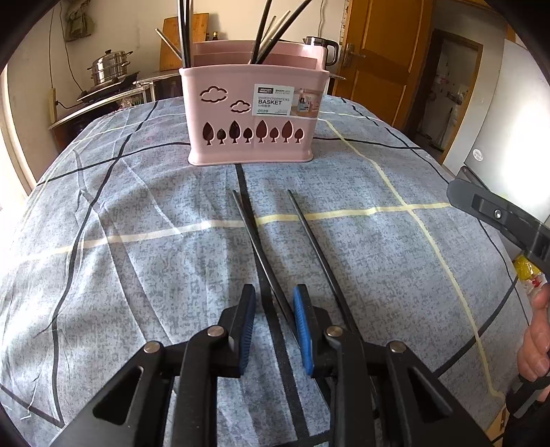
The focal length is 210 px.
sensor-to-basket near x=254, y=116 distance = 19 cm
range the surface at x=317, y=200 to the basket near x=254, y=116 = 10 cm
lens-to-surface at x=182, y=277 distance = 13 cm
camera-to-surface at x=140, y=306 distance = 11 cm
